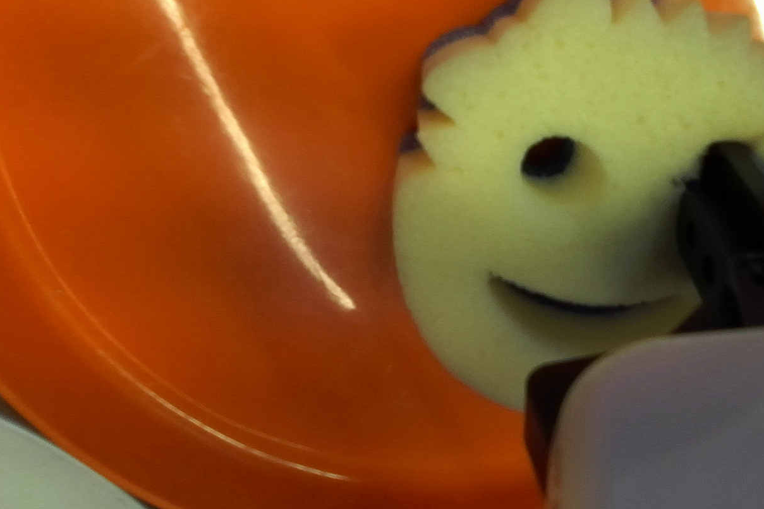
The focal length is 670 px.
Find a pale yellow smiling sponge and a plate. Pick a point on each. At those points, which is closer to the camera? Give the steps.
Pale yellow smiling sponge: at (615, 74), depth ≈ 13.9 cm
Plate: at (165, 4), depth ≈ 16.4 cm
Comparison: 13.9 < 16.4
Closer: pale yellow smiling sponge
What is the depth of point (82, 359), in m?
0.185
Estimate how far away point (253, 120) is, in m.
0.175
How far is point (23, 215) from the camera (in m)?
0.177
